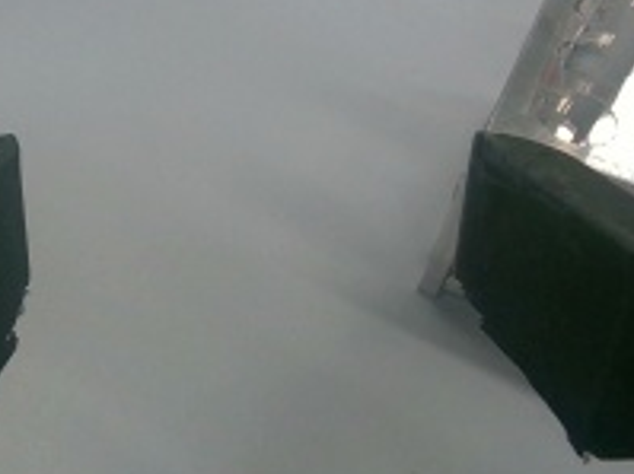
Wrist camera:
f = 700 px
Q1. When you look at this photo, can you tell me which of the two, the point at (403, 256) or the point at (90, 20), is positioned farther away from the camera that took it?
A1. point at (90, 20)

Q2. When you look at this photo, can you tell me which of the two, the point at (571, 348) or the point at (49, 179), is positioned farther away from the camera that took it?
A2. point at (49, 179)

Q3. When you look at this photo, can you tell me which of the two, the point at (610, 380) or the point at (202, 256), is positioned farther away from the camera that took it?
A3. point at (202, 256)

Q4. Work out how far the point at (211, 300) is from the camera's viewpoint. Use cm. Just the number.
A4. 21.8

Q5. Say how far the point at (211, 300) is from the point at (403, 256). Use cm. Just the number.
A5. 6.5

